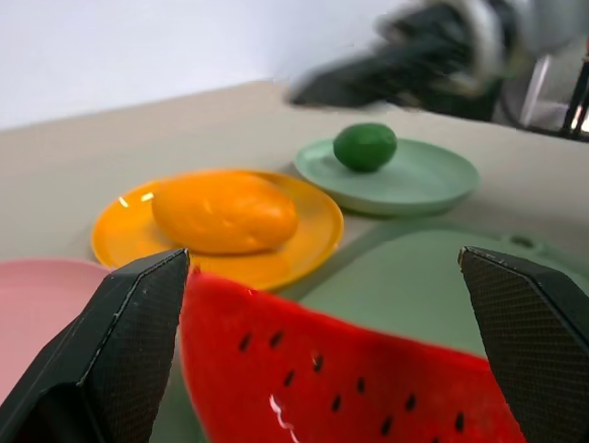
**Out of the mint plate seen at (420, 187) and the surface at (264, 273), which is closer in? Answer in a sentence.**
Between the surface at (264, 273) and the mint plate seen at (420, 187), the nearer to the camera turns out to be the surface at (264, 273).

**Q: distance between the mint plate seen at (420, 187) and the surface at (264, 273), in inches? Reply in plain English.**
Straight-line distance, the mint plate seen at (420, 187) to the surface at (264, 273): 8.9 inches.

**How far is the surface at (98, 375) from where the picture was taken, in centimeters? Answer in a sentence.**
From the viewpoint of this photo, the surface at (98, 375) is 5.8 centimeters away.

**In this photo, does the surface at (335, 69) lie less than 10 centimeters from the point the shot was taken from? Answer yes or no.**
No.

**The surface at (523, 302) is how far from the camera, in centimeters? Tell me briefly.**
The surface at (523, 302) is at a depth of 7.6 centimeters.

